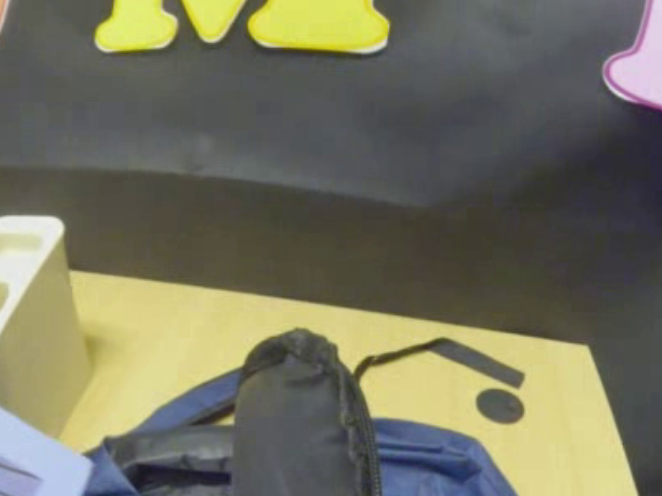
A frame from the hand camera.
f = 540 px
depth gap the spot at column 304, row 148 vs the spot at column 184, row 490	21.3 centimeters
estimated depth of the spot at column 455, row 234	62.2 centimeters
range to the table near column 587, row 482	45.8 centimeters
estimated depth of the spot at column 357, row 166	61.1 centimeters
the spot at column 214, row 18 range from camera	57.0 centimeters
